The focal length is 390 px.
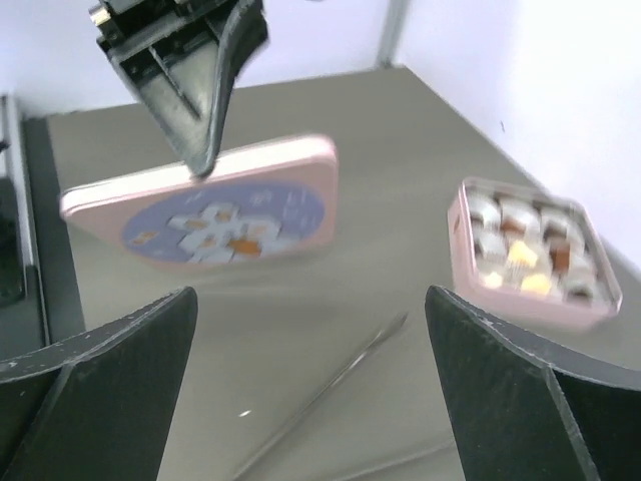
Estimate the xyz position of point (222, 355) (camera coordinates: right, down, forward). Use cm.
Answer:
(-10.2, 11.6, 40.8)

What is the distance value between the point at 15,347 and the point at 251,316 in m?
0.233

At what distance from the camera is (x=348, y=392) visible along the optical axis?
40.2 centimetres

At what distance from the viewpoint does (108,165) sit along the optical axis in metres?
0.560

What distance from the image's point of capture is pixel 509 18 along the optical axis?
637 millimetres

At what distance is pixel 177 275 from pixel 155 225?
198 mm

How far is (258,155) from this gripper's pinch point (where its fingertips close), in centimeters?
12.5

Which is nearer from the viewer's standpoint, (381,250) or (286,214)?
(286,214)

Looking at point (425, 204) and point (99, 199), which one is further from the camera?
point (425, 204)

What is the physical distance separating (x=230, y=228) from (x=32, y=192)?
0.389 m

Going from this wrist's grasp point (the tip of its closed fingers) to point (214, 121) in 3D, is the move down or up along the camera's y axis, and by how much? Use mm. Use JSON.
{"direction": "up", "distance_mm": 94}

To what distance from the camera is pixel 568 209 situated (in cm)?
56.9

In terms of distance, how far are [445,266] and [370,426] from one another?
0.781 ft

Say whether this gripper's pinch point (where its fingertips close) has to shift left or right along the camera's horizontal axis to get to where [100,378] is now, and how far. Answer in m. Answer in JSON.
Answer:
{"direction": "left", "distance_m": 0.043}

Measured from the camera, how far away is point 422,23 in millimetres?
804

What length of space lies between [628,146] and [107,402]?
0.680 meters

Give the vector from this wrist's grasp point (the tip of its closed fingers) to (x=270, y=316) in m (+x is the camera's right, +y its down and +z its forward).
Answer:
(-0.052, 0.061, 0.295)

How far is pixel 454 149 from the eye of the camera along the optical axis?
699 millimetres

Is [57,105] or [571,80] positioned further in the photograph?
[57,105]

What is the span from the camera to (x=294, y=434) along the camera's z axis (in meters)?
0.370

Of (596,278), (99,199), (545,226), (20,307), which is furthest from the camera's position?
(545,226)

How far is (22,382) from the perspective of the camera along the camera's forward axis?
0.064 meters

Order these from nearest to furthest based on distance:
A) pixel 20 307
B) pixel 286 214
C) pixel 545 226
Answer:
pixel 286 214 → pixel 20 307 → pixel 545 226

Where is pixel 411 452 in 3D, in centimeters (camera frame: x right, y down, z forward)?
(8.7, 20.0, 37.4)

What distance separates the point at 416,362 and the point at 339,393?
0.096 meters

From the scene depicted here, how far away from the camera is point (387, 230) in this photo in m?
0.552

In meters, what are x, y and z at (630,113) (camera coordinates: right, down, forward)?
(0.421, -0.177, 0.527)
